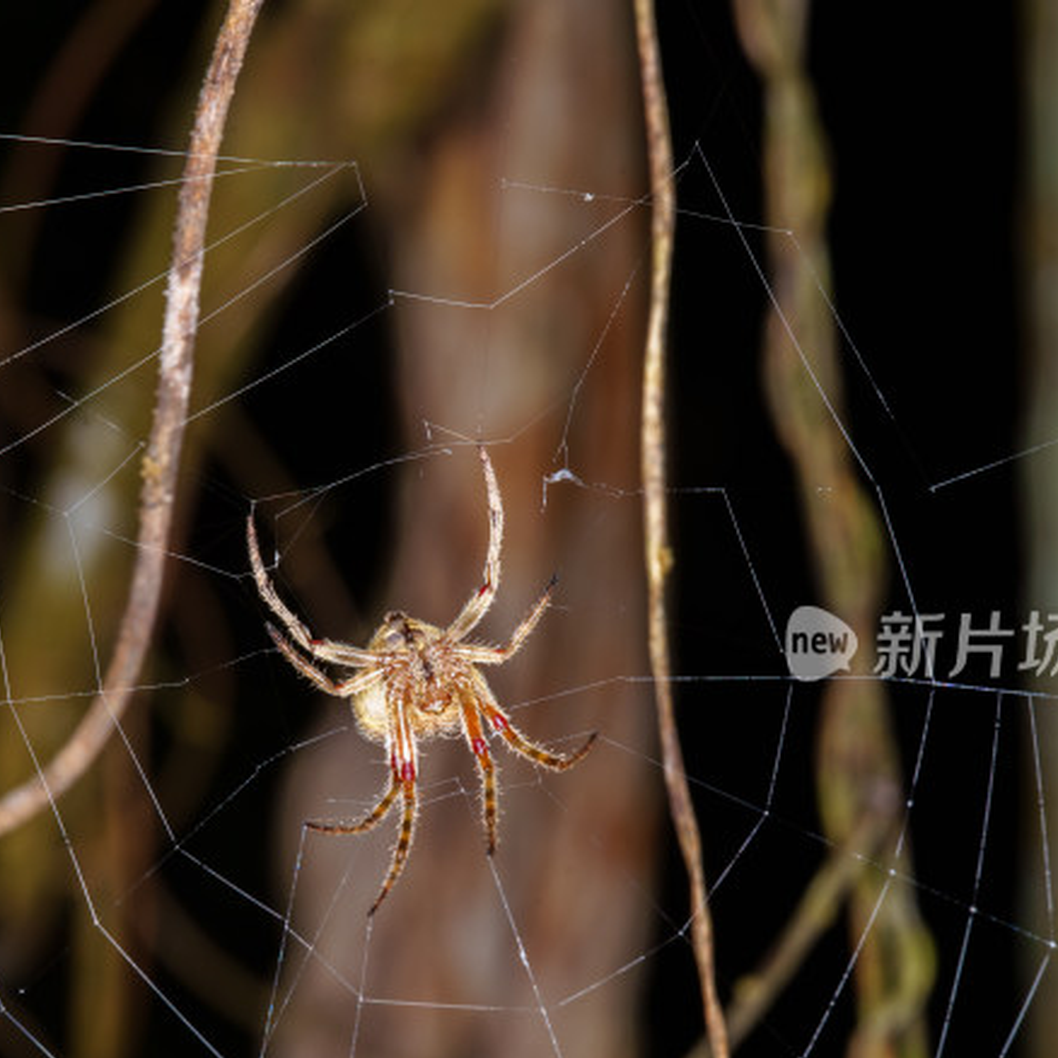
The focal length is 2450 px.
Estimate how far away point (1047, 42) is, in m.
0.218
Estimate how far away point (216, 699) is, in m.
0.260
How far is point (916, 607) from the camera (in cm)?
22.7
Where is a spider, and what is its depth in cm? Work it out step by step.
Location: (419, 689)
Edges: (385, 897), (477, 452)
Apparent size = √((477 - 385)² + (897 - 452)²) = 454 px
Real size ≈ 4.8 cm
Depth = focal length · real size / apparent size = 2450 · 4.8 / 454 = 25.9 cm
